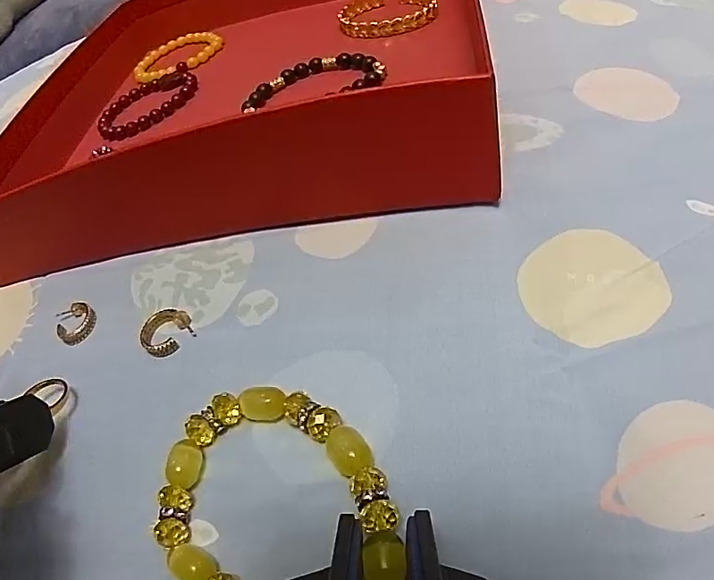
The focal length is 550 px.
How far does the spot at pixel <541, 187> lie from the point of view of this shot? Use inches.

It's roughly 7.3 inches from the lens.

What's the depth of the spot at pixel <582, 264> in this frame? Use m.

I'd say 0.160 meters.

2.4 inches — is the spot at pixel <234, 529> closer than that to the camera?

nope

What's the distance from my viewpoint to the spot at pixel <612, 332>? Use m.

0.142 meters.

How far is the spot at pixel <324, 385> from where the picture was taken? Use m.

Depth: 0.154 meters.

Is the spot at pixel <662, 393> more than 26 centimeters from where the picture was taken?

nope

